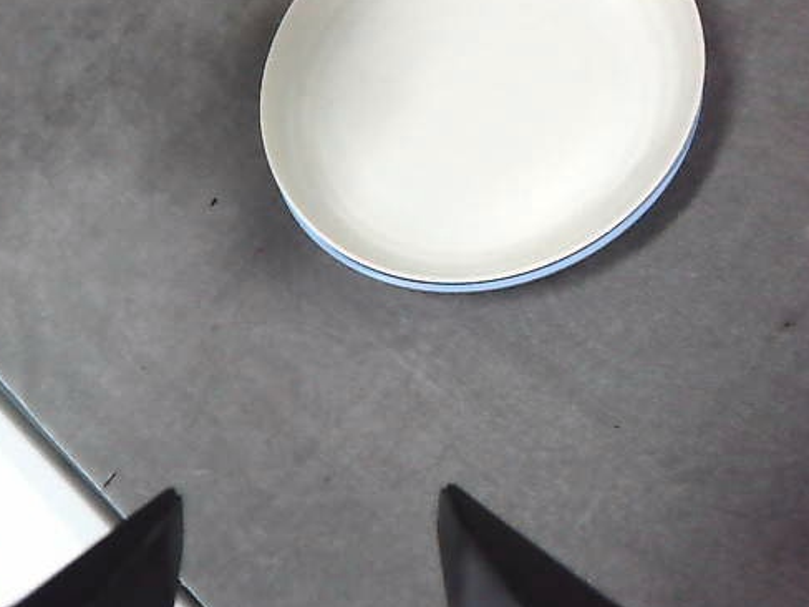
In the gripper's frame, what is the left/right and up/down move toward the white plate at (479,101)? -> Shift 8.5 centimetres right and 4.4 centimetres up.
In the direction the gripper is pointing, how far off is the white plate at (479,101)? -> 28.3 centimetres in the pointing direction.
